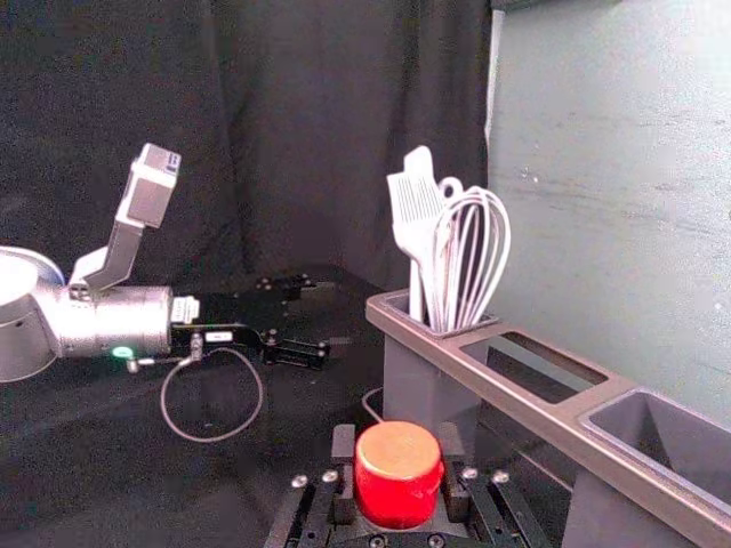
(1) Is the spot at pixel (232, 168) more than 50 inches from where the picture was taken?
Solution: Nope.
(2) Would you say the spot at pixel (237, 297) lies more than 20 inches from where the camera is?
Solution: Nope.
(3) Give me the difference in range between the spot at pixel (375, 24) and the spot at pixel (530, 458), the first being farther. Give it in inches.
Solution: 13.7 inches.
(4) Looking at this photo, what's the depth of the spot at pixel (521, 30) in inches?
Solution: 30.4 inches.
